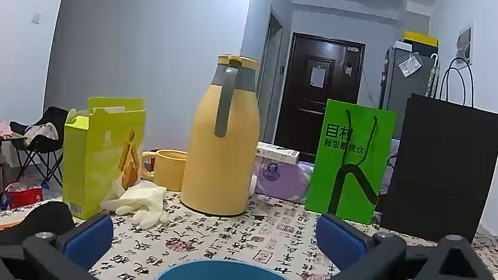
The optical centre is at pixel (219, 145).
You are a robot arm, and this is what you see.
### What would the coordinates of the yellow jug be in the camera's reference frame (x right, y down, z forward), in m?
(0.019, -0.011, 0.604)

